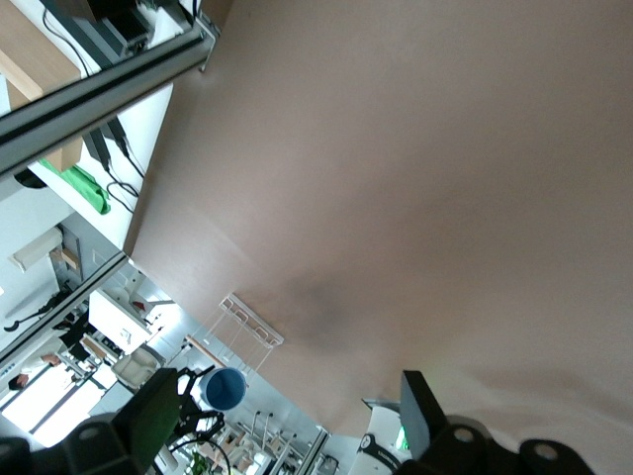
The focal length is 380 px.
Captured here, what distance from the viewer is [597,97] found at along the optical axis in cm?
36.9

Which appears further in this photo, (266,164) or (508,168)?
(266,164)

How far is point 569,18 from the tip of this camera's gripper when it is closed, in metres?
0.393

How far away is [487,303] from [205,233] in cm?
71.0

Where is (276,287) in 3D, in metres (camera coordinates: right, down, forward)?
(-0.112, 0.128, 1.015)

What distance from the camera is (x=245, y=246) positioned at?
953 mm

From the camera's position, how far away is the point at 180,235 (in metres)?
1.120

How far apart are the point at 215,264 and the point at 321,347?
0.398m

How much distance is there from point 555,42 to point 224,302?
3.730 feet

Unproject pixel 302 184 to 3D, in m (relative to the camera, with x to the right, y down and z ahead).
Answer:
(-0.030, -0.097, 0.685)

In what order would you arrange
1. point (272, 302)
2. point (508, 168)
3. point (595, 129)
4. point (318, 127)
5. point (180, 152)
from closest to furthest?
point (595, 129), point (508, 168), point (318, 127), point (180, 152), point (272, 302)

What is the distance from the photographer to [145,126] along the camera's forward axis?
82.8cm

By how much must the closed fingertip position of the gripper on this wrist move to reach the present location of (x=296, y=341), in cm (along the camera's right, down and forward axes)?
(-6.0, 26.1, 103.1)

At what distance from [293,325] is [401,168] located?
0.699m

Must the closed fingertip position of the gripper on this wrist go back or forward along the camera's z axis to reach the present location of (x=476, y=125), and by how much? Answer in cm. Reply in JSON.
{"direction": "forward", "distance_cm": 28.6}

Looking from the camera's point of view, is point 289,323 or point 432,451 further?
point 289,323

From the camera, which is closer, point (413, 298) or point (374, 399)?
point (413, 298)

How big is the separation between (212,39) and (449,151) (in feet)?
1.264

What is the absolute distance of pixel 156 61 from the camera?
0.512m

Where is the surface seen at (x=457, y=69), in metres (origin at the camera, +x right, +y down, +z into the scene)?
(0.153, -0.187, 0.420)

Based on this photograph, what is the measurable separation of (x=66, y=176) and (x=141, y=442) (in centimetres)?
140.1

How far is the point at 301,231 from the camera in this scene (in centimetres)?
78.4

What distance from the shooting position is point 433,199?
0.555m

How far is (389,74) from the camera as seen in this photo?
465mm

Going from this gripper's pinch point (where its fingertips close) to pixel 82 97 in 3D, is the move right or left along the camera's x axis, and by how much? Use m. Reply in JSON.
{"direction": "left", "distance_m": 0.265}

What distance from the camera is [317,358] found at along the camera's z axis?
47.02 inches

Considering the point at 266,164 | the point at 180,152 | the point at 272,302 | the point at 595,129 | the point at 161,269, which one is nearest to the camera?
the point at 595,129
